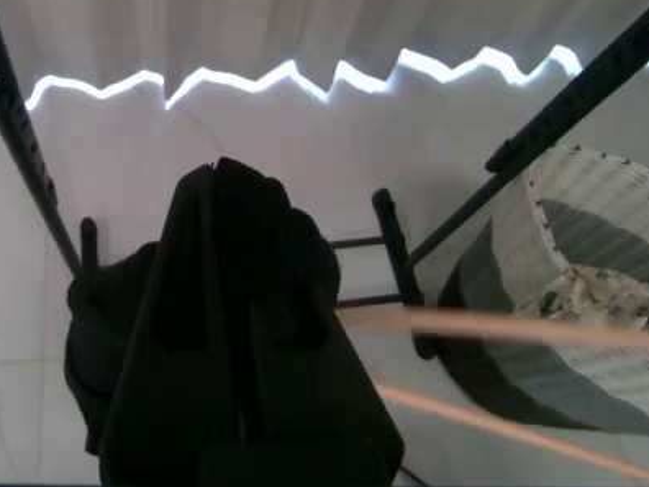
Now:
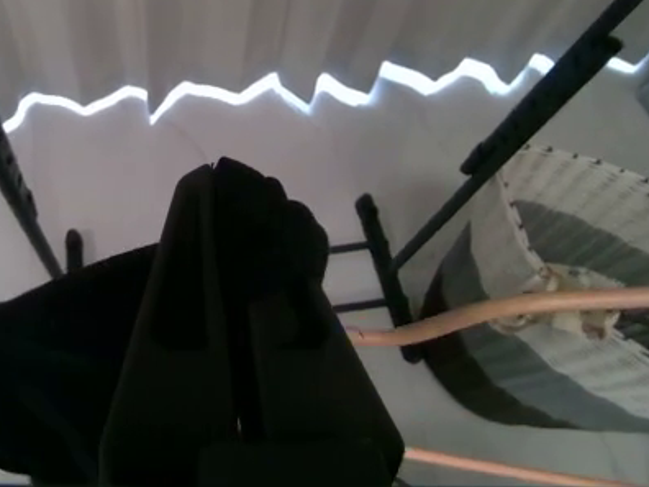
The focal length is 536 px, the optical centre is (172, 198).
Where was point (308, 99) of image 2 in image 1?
[326, 87]
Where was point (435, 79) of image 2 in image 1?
[452, 67]
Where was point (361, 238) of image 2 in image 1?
[377, 233]
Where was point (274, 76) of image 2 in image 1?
[291, 64]
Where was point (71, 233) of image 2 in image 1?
[86, 222]
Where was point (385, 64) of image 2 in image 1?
[404, 52]
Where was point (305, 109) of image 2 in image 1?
[323, 96]
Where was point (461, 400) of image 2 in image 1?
[474, 397]
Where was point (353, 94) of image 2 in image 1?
[370, 81]
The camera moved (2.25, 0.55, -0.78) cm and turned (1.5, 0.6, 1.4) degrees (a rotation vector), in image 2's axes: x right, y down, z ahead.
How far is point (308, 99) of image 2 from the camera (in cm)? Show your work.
In image 1: (326, 87)
Lens distortion: small
With the camera's turn undone = (326, 87) rotated by (-1.5, -0.6, -1.4) degrees = (317, 98)
Parallax in x = 317 − 308 = 9 px, too small to triangulate
Depth ≈ 148.0 cm
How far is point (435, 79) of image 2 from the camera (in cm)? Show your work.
In image 1: (452, 67)
Lens distortion: small
With the camera's turn undone = (452, 67) rotated by (-1.5, -0.6, -1.4) degrees = (440, 76)
Parallax in x = 440 − 435 = 5 px, too small to triangulate
Depth ≈ 153.5 cm
